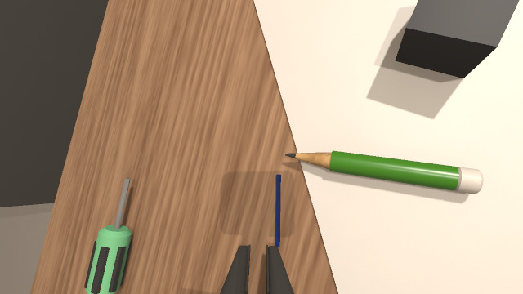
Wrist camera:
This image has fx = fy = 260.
Query: How do I reposition the tool tip sideways and up or down so it's aimed at the driver bit at x=278, y=211 (mm)?
Result: 12 millimetres to the right / 15 millimetres up
Query: How far in the gripper's pointing direction does the screwdriver at x=109, y=254 lie beyond the fingertips (mm)?
Result: 21 millimetres
Query: Estimate how far the screwdriver at x=109, y=254 sits to the left or right of the gripper tips. Use mm.
Result: 101 millimetres to the left
